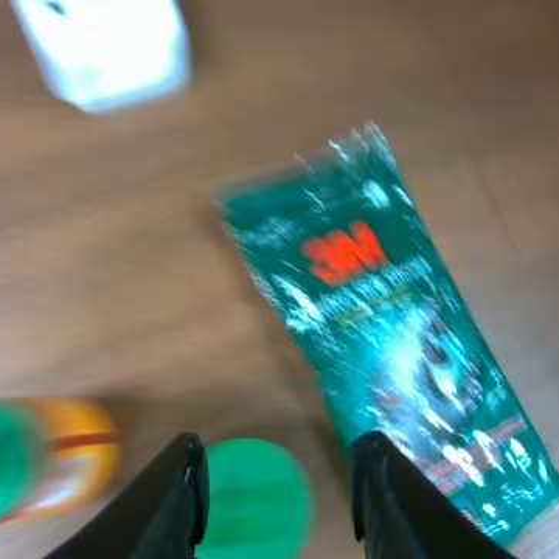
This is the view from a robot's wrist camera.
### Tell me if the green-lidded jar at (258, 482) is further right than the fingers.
no

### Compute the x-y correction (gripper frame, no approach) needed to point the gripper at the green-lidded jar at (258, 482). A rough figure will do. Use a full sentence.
It's 1 cm to the left and 12 cm down in the gripper's frame.

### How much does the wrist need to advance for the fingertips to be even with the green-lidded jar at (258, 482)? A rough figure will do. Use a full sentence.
Measured along the approach axis, the fingertips are short of the green-lidded jar at (258, 482) by 10 cm.

